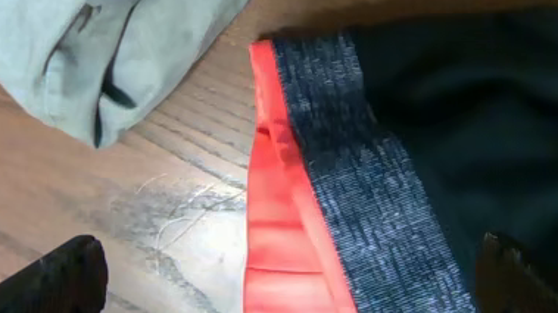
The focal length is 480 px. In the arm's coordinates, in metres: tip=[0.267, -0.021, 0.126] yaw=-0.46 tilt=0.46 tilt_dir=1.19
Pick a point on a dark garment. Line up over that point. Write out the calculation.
Dark garment: pixel (546, 125)
Going straight down, the gripper lands at: (296, 179)
Gap right in the image: about 0.111 m
Gap up in the image: about 0.019 m
Image right, in the arm's axes = (cos(yaw), sin(yaw)) = (cos(-0.46), sin(-0.46)) = (0.896, -0.444)
Image up, in the arm's axes = (-sin(yaw), cos(yaw)) = (0.444, 0.896)
Move = gap right * image right + gap up * image up = 0.111 * (0.896, -0.444) + 0.019 * (0.444, 0.896) = (0.108, -0.032) m
Target = tip + move = (0.267, -0.021) + (0.108, -0.032) = (0.375, -0.053) m
Distance to move = sqrt(0.108^2 + (-0.032)^2) = 0.113 m
Lined up before the move (within 0.02 m)? 0.113 >= 0.02, so no
